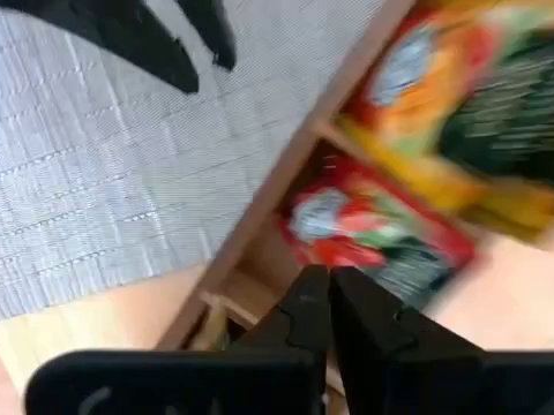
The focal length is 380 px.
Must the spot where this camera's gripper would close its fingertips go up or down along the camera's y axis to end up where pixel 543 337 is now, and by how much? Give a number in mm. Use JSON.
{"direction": "down", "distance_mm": 42}

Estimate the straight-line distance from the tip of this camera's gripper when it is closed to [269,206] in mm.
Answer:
75

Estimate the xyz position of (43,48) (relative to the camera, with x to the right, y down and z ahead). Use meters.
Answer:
(-0.115, -0.078, 0.186)

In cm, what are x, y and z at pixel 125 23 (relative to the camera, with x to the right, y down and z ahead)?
(-5.2, -6.4, 13.0)

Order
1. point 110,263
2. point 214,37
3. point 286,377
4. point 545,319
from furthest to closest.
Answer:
point 110,263
point 545,319
point 214,37
point 286,377

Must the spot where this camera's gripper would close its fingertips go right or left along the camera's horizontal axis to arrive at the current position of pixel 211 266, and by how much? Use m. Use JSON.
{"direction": "left", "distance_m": 0.047}

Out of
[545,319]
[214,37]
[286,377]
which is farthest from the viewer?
[545,319]

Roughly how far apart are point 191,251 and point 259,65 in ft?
0.315

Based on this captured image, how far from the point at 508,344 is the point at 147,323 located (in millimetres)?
180

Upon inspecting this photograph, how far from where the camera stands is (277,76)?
0.172m

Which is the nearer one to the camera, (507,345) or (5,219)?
(507,345)

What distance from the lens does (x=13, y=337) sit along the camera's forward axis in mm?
211

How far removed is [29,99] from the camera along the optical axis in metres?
0.191

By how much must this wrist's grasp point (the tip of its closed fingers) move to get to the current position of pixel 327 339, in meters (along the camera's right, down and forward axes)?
(-0.006, 0.003, -0.045)

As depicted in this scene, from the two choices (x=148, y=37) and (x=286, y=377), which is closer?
(x=286, y=377)

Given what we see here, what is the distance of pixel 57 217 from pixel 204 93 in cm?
10.2

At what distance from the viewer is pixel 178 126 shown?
0.182m

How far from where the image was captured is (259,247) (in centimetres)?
18.2

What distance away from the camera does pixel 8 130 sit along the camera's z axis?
0.195m

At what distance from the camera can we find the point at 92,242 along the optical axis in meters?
0.196

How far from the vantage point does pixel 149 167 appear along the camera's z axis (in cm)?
18.6

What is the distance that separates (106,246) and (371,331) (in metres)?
0.166

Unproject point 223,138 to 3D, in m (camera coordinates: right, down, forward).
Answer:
(-0.025, -0.033, 0.179)

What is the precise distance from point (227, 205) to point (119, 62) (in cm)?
8.6

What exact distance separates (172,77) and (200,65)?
0.136 ft

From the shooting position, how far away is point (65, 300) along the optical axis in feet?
0.666
